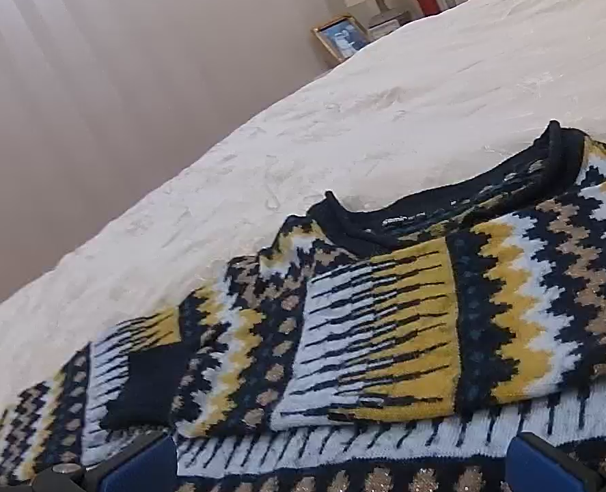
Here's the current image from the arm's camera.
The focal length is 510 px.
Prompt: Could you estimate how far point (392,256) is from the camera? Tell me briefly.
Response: I'd estimate 274 millimeters.

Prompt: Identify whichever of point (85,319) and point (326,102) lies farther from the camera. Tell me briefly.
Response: That's point (326,102).

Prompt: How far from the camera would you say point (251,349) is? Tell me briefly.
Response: Its depth is about 279 millimeters.

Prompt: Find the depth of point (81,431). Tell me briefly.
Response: Roughly 291 millimeters from the viewpoint.

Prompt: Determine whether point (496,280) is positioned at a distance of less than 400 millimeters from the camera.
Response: yep

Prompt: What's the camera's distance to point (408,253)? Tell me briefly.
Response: I'd say 268 millimeters.

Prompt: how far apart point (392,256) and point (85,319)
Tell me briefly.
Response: About 318 millimeters apart.

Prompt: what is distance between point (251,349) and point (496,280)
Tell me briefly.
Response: Somewhere around 138 millimeters.

